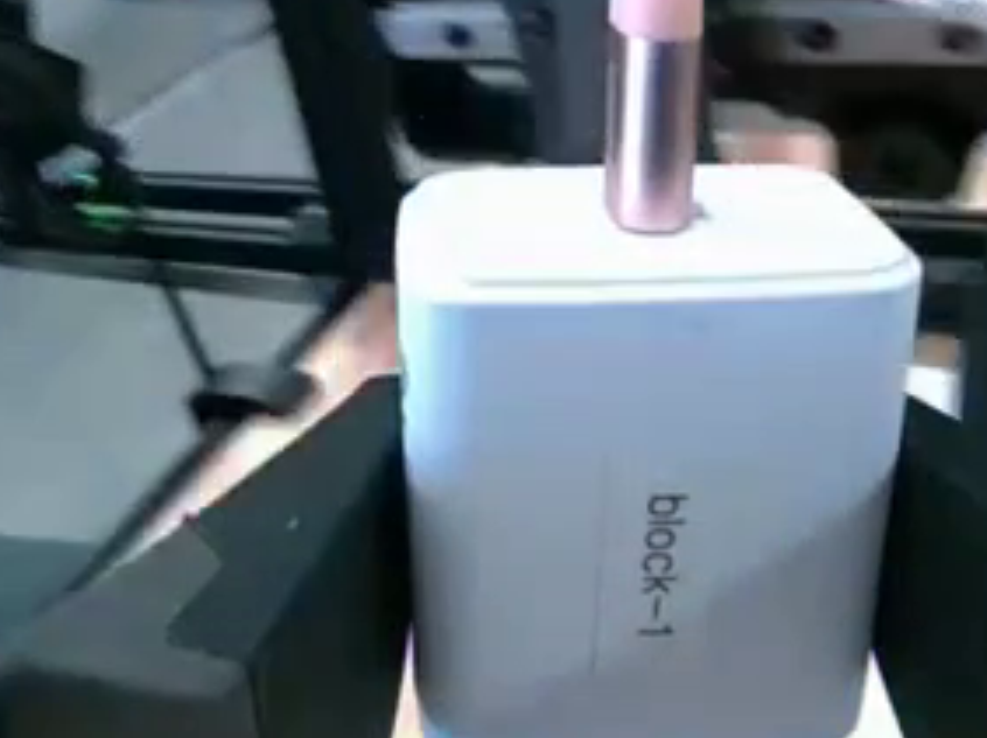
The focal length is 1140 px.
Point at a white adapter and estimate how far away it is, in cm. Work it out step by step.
Location: (649, 375)
Edges: (411, 472), (890, 472)
Span in the image = 890 - 411 = 479 px
Real span ≈ 3.7 cm
Distance = focal length * real span / span in the image = 1140 * 3.7 / 479 = 8.8 cm
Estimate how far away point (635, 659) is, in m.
0.090
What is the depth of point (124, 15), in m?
3.859
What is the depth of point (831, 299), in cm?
8.2
